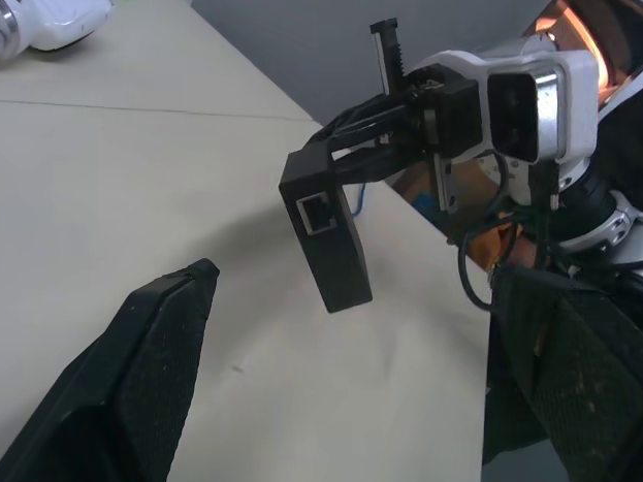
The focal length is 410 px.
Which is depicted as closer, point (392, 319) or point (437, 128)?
point (437, 128)

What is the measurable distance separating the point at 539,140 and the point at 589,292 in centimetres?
11.5

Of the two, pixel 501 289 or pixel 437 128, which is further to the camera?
pixel 437 128

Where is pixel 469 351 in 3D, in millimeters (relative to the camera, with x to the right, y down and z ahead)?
(143, 107, 394)

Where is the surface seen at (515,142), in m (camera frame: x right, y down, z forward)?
(0.087, -0.044, 0.182)

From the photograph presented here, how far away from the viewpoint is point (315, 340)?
10.60 inches

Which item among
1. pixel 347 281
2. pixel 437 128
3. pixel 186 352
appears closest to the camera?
pixel 186 352

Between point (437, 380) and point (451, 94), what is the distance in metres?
0.230

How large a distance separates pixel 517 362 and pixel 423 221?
20.97 inches

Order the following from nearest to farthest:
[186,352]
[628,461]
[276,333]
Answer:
[628,461] → [186,352] → [276,333]

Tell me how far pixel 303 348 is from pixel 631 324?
208 mm

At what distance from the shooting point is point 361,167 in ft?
0.658

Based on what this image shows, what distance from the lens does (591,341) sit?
0.066 m

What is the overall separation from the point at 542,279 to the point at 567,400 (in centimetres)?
2.4

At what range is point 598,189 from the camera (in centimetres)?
28.4

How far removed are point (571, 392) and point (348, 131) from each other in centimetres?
14.7

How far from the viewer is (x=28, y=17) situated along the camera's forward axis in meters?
0.280

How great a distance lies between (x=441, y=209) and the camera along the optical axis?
8.88 inches

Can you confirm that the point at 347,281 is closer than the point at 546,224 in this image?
Yes

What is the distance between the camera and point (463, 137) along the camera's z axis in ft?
0.653

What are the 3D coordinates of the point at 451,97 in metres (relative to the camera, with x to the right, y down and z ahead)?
(0.060, -0.066, 0.188)

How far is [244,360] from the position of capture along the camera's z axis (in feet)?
0.726

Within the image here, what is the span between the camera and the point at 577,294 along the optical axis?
0.074m
